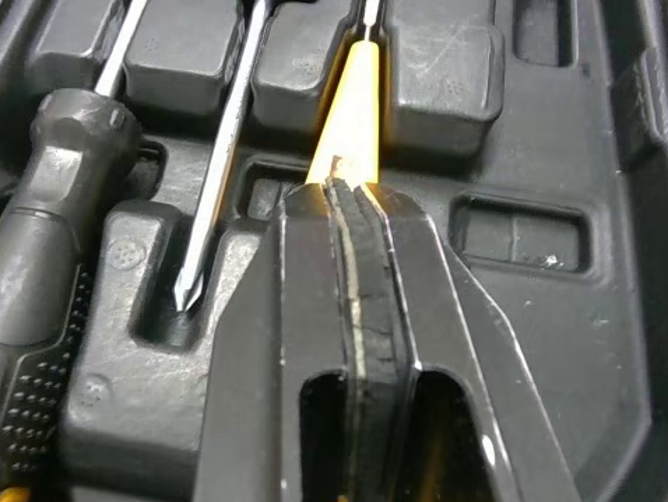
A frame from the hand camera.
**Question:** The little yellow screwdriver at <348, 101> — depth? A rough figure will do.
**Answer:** About 4 inches from the camera.

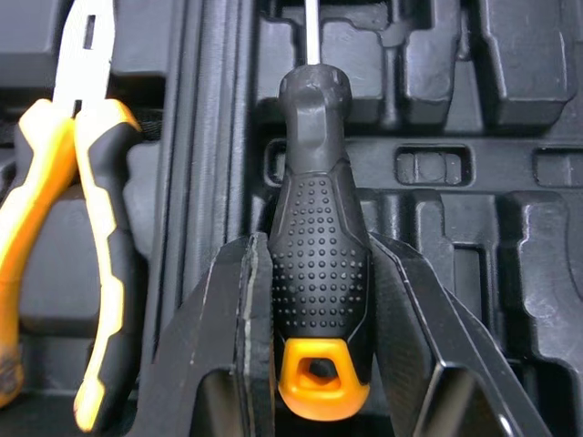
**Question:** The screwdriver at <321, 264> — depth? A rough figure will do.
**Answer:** About 3 inches from the camera.

